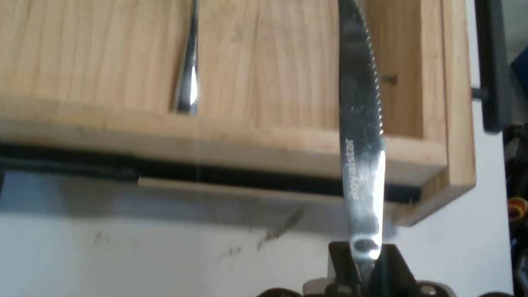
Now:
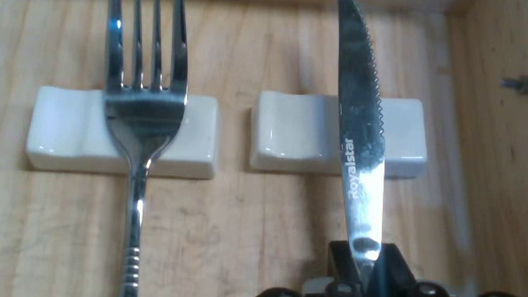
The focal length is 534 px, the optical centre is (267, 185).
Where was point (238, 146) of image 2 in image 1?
out of view
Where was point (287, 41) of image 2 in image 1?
out of view
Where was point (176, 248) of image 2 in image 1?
[214, 12]
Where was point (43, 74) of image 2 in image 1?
out of view
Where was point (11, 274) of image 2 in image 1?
[134, 15]
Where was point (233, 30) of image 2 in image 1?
out of view
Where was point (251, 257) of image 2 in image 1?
[251, 20]
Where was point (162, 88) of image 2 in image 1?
out of view
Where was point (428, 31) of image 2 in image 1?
out of view
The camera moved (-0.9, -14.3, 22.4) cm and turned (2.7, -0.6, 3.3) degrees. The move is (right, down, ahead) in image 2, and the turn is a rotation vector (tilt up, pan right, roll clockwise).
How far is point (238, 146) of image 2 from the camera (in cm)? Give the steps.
Same point in image 1: out of view, so can't triangulate
Depth ≈ 23.9 cm
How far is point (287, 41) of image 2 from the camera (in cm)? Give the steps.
Same point in image 1: out of view, so can't triangulate
Depth ≈ 26.2 cm
